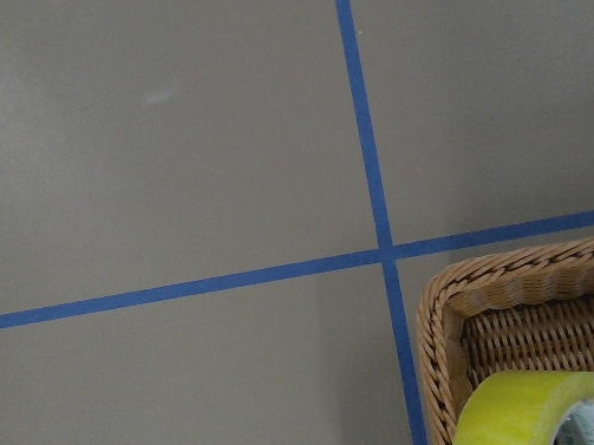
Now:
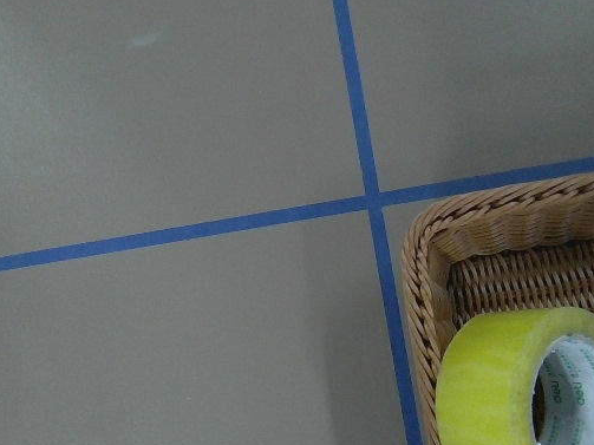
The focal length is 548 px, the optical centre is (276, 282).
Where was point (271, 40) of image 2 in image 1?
[283, 95]
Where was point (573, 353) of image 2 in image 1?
[588, 413]
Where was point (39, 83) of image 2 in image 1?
[55, 139]
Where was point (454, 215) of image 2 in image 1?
[468, 278]
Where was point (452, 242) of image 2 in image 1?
[467, 301]
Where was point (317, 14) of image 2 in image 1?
[328, 69]
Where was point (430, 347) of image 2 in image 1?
[445, 410]
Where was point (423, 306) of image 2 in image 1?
[438, 369]
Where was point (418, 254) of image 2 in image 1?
[433, 317]
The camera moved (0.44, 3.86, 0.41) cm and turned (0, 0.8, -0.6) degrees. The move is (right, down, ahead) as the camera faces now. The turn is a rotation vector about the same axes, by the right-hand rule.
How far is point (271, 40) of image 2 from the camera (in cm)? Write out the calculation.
In image 1: (283, 95)
Lens distortion: small
Without the rotation = (283, 95) rotated by (0, -0.8, 0.6) degrees = (277, 95)
Parallax in y = 95 - 40 = 55 px
Pixels from centre = 95 - 282 = -187 px
Depth = (focal length * move down - pixels from centre * move ahead) / parallax = (548 * 3.86 - (-187) * 0.41) / 55 = (2115.28 - (-76.67)) / 55 = 2191.95 / 55 = 39.9 cm
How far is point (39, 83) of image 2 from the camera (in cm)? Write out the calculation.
In image 1: (55, 139)
Lens distortion: small
Without the rotation = (55, 139) rotated by (0, -0.8, 0.6) degrees = (48, 136)
Parallax in y = 136 - 83 = 53 px
Pixels from centre = 136 - 282 = -146 px
Depth = (focal length * move down - pixels from centre * move ahead) / parallax = (548 * 3.86 - (-146) * 0.41) / 53 = (2115.28 - (-59.86)) / 53 = 2175.14 / 53 = 41.0 cm
